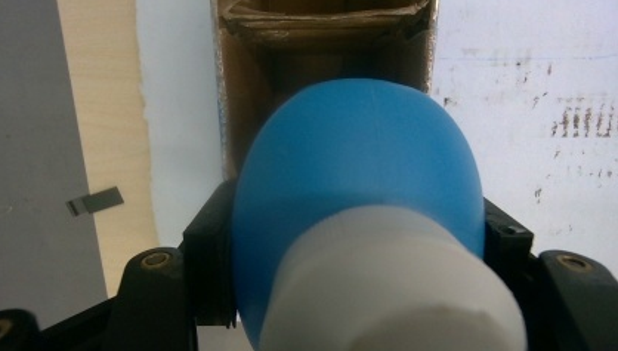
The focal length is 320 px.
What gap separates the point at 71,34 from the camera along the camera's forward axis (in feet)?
1.062

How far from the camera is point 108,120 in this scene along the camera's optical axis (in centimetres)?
34.2

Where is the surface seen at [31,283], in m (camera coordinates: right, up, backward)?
(-0.967, -0.377, -1.107)

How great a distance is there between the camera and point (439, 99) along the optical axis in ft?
1.054

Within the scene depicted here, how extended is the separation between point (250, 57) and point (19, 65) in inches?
43.98

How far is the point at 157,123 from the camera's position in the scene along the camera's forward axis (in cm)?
33.4

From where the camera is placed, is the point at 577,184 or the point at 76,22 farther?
the point at 577,184

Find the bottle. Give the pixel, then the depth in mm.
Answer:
(357, 182), 72 mm

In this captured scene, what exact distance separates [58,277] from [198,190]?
1113 millimetres

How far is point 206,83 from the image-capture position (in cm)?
32.3

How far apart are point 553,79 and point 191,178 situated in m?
0.384

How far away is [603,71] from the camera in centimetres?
31.5

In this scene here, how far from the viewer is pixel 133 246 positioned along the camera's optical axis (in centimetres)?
37.8

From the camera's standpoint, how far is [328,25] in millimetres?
178

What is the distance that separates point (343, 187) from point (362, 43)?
19.6 centimetres

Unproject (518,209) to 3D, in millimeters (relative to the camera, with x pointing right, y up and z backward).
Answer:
(228, -37, -348)

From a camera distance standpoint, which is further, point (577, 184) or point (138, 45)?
point (577, 184)

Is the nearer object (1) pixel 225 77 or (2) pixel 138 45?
(1) pixel 225 77
